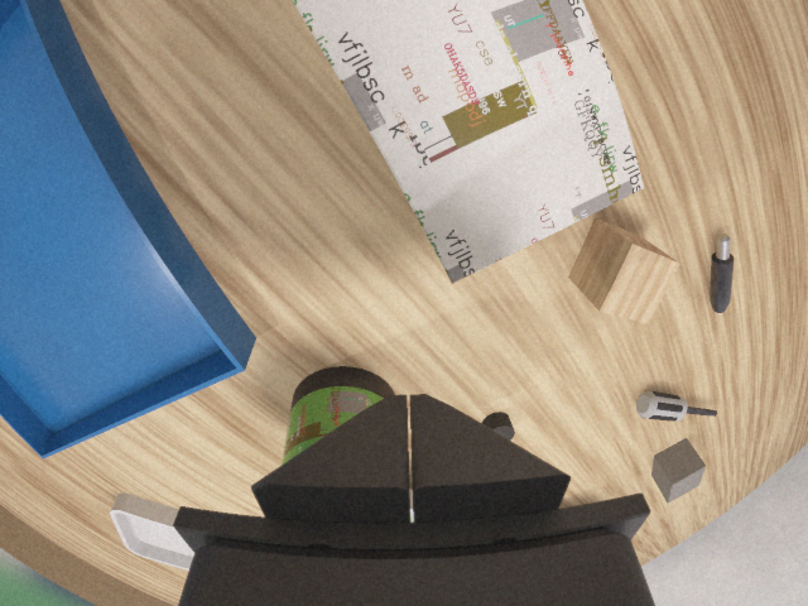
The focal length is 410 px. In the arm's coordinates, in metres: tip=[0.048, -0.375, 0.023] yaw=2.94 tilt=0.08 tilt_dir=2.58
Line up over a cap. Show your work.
Cap: at (500, 424)
Spot straight below the gripper: (391, 287)
Error right in the image ≈ 0.056 m
Error up in the image ≈ -0.084 m
Image right, in the arm's axes = (cos(yaw), sin(yaw)) = (cos(2.94), sin(2.94)) = (-0.980, 0.200)
Image up, in the arm's axes = (-sin(yaw), cos(yaw)) = (-0.200, -0.980)
Move = error right × image right + error up × image up = 0.056 × (-0.980, 0.200) + (-0.084) × (-0.200, -0.980) = (-0.038, 0.094) m
Goal = tip + move = (0.048, -0.375) + (-0.038, 0.094) = (0.010, -0.281) m
Distance to move = √((-0.038)² + 0.094²) = 0.101 m
Lined up to begin with (within 0.02 m)? 0.101 ≥ 0.02, so no
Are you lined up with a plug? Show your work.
Plug: at (721, 274)
Spot straight below the gripper: (391, 287)
Error right in the image ≈ 0.181 m
Error up in the image ≈ 0.002 m
Image right, in the arm's axes = (cos(yaw), sin(yaw)) = (cos(2.94), sin(2.94)) = (-0.980, 0.200)
Image up, in the arm's axes = (-sin(yaw), cos(yaw)) = (-0.200, -0.980)
Move = error right × image right + error up × image up = 0.181 × (-0.980, 0.200) + 0.002 × (-0.200, -0.980) = (-0.178, 0.034) m
Goal = tip + move = (0.048, -0.375) + (-0.178, 0.034) = (-0.130, -0.341) m
Distance to move = √((-0.178)² + 0.034²) = 0.181 m
Lined up (within 0.02 m)? 0.181 ≥ 0.02, so no
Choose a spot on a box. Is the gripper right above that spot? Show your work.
Box: at (484, 115)
Spot straight below the gripper: (391, 287)
Error right in the image ≈ 0.029 m
Error up in the image ≈ 0.074 m
Image right, in the arm's axes = (cos(yaw), sin(yaw)) = (cos(2.94), sin(2.94)) = (-0.980, 0.200)
Image up, in the arm's axes = (-sin(yaw), cos(yaw)) = (-0.200, -0.980)
Move = error right × image right + error up × image up = 0.029 × (-0.980, 0.200) + 0.074 × (-0.200, -0.980) = (-0.043, -0.067) m
Goal = tip + move = (0.048, -0.375) + (-0.043, -0.067) = (0.005, -0.442) m
Distance to move = √((-0.043)² + (-0.067)²) = 0.080 m
Lined up (within 0.02 m)? 0.080 ≥ 0.02, so no
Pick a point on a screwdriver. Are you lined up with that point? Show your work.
Screwdriver: at (667, 407)
Spot straight below the gripper: (391, 287)
Error right in the image ≈ 0.171 m
Error up in the image ≈ -0.089 m
Image right, in the arm's axes = (cos(yaw), sin(yaw)) = (cos(2.94), sin(2.94)) = (-0.980, 0.200)
Image up, in the arm's axes = (-sin(yaw), cos(yaw)) = (-0.200, -0.980)
Move = error right × image right + error up × image up = 0.171 × (-0.980, 0.200) + (-0.089) × (-0.200, -0.980) = (-0.150, 0.121) m
Goal = tip + move = (0.048, -0.375) + (-0.150, 0.121) = (-0.102, -0.254) m
Distance to move = √((-0.150)² + 0.121²) = 0.193 m
Lined up (within 0.02 m)? 0.193 ≥ 0.02, so no
